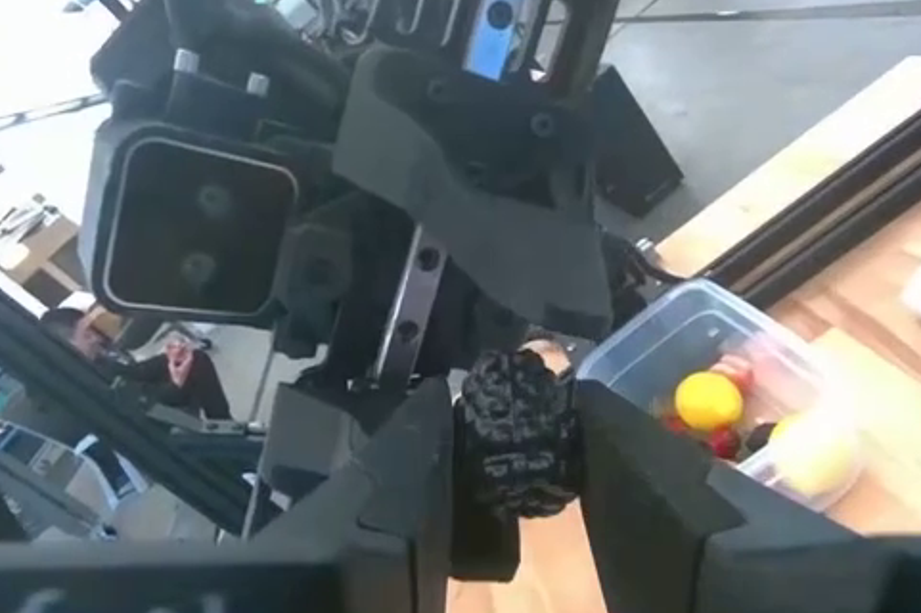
(1) How far off is the lemon located at (x=707, y=393) from whoever took this picture (cm)? Roughly is fine. Just the number.
Solution: 44
(2) Find the true width of the lemon located at (x=707, y=393). Answer in cm. Roughly is fine. Just the number.
Solution: 4
